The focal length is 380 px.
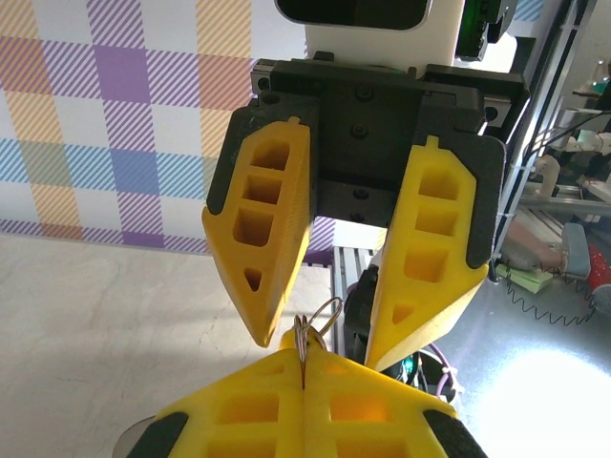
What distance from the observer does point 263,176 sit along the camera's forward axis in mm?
112

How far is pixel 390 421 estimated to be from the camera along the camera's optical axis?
0.208 feet

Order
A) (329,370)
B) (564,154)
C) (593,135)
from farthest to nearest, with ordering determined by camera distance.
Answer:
(564,154) → (593,135) → (329,370)

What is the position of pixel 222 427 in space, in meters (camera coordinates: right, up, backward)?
(-0.013, -0.032, -0.061)

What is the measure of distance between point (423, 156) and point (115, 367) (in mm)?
482

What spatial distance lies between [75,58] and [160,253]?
0.36 meters

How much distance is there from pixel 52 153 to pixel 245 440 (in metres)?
0.82

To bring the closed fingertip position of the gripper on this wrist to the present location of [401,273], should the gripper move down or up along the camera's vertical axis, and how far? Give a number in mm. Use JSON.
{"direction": "up", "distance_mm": 24}

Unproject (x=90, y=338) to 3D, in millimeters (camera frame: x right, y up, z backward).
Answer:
(-282, -145, -500)

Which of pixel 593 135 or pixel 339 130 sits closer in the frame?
pixel 339 130

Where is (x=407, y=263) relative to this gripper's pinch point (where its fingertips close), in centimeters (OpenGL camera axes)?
(2.9, 2.6, -1.1)

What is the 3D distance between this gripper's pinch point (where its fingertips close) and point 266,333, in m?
0.01

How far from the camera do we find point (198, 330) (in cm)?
53.0

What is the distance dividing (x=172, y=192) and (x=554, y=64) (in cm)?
68.4

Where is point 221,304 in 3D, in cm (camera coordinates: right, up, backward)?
(-12.3, -11.6, -58.2)

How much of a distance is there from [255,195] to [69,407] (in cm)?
43.3

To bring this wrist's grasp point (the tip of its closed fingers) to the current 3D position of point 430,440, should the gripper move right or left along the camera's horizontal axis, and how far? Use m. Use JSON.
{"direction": "right", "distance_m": 0.019}

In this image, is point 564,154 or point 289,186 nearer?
point 289,186

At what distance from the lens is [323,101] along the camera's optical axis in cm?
13.2

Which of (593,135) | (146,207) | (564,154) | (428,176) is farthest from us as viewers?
(564,154)

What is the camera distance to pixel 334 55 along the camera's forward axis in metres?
0.14

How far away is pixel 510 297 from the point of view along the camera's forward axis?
0.65 meters

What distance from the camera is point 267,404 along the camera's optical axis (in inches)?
2.85

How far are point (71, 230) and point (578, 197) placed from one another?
4.442 ft

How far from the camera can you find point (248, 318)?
0.324 feet

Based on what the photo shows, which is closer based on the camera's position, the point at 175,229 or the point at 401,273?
the point at 401,273

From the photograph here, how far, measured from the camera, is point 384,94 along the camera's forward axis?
124 mm
